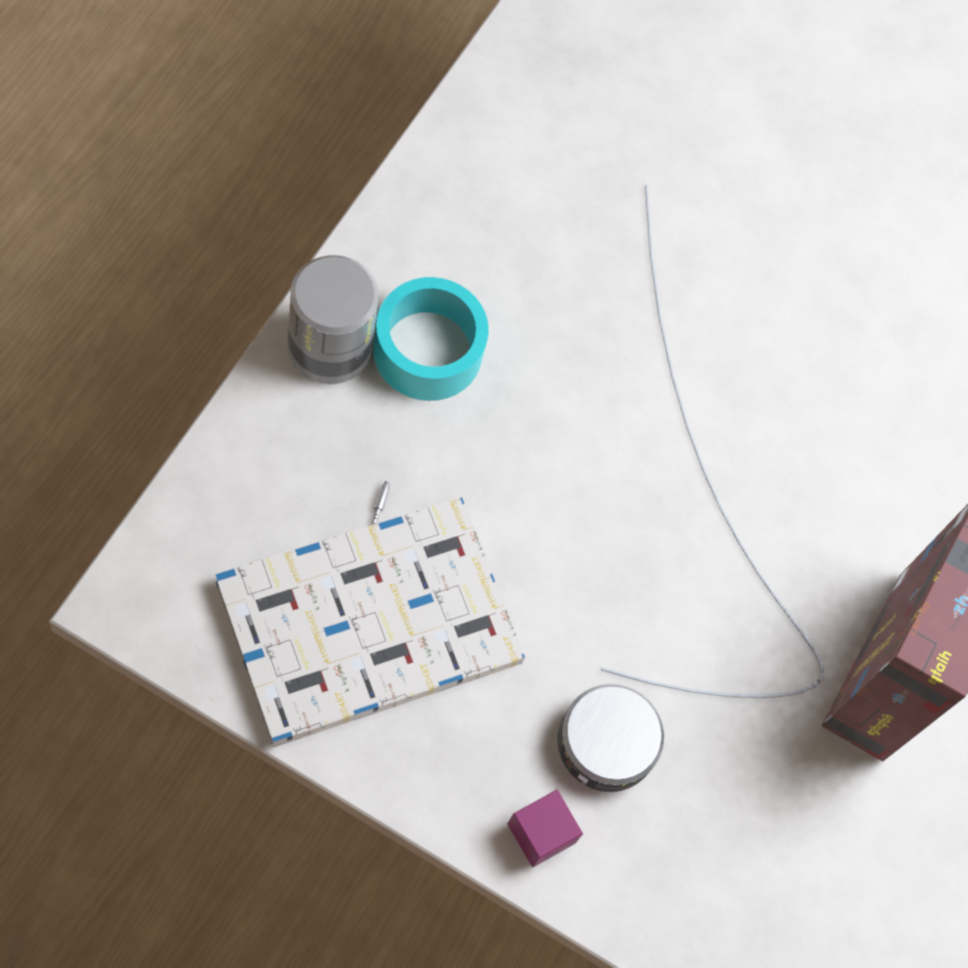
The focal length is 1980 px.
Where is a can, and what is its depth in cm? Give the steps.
Location: (332, 318)
Edge pixels: (288, 317), (374, 322)
Apparent span = √((374 − 288)² + (322 − 317)²) = 86 px
Physical span ≈ 7.2 cm
Depth = focal length × physical span ÷ apparent span = 1980 × 7.2 ÷ 86 = 165.8 cm
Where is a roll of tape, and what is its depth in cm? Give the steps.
Location: (445, 305)
Edge pixels: (415, 397), (444, 279)
Apparent span = √((444 − 415)² + (397 − 279)²) = 122 px
Physical span ≈ 10.7 cm
Depth = focal length × physical span ÷ apparent span = 1980 × 10.7 ÷ 122 = 173.7 cm
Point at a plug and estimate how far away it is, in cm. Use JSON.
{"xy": [381, 499], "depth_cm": 169.8}
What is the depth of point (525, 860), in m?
1.606
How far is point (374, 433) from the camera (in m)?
1.730
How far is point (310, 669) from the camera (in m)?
1.624
